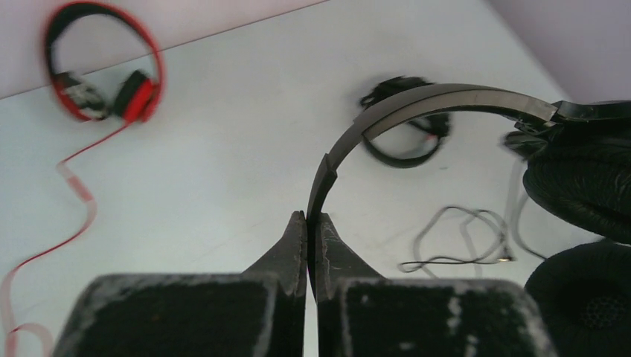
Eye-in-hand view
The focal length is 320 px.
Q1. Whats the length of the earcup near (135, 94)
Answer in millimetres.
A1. 78

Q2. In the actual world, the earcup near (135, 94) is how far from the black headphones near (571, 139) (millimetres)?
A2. 550

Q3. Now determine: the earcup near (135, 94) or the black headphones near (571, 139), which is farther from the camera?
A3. earcup

